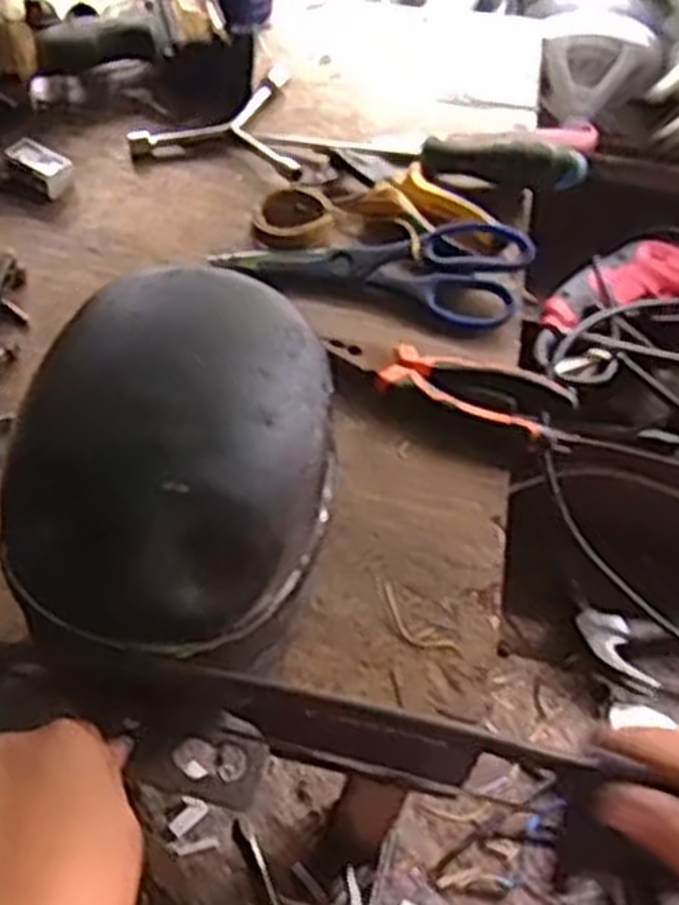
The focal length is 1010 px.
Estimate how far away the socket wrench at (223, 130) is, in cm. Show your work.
Edges: (131, 159), (295, 160)
Real span parallel to the image plane ~ 12.8 cm
Span in the image = sqrt((295 - 131)**2 + (160 - 159)**2) = 164 px
Distance from the camera = focal length * real span / span in the image = 1010 * 12.8 / 164 = 78.8 cm
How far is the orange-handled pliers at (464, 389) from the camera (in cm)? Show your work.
Edges: (326, 336), (568, 413)
Real span parallel to the image plane ~ 15.7 cm
Span in the image = sqrt((568 - 326)**2 + (413 - 336)**2) = 254 px
Distance from the camera = focal length * real span / span in the image = 1010 * 15.7 / 254 = 62.4 cm
